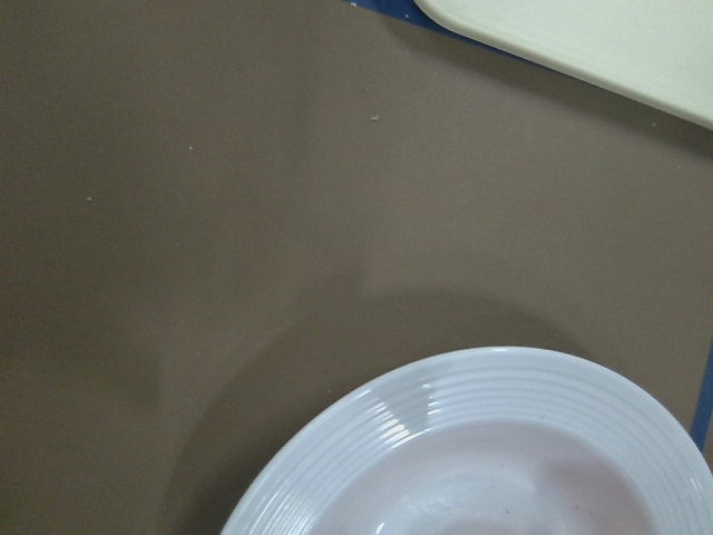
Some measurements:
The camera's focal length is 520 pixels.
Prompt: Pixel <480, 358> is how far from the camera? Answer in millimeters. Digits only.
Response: 189

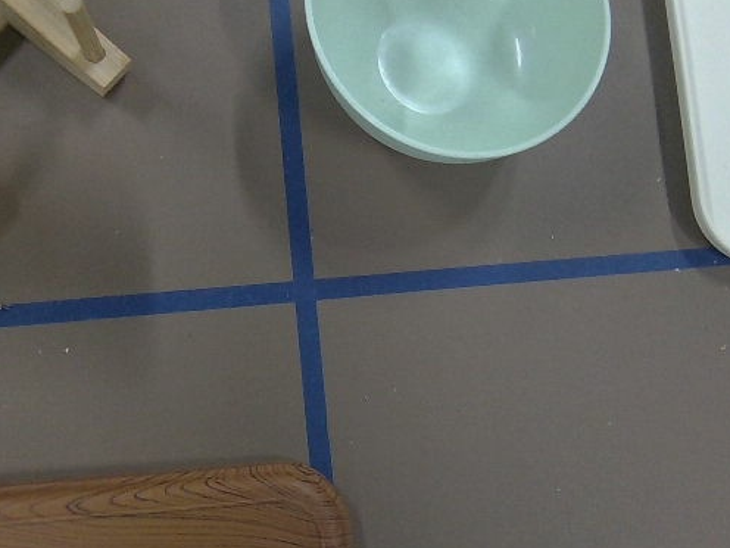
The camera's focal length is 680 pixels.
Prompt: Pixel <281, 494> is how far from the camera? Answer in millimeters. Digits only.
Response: 294

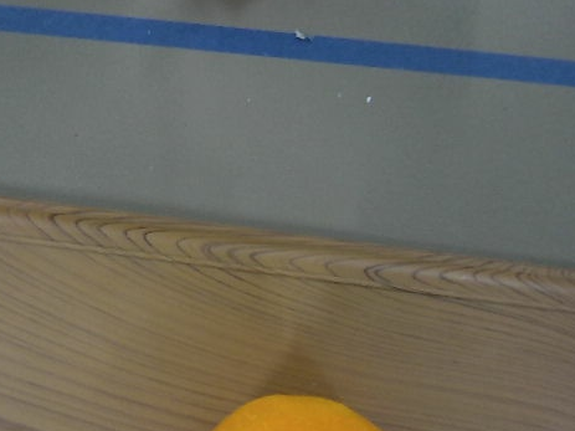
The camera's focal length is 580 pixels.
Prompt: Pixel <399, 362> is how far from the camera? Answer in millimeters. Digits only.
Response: 213

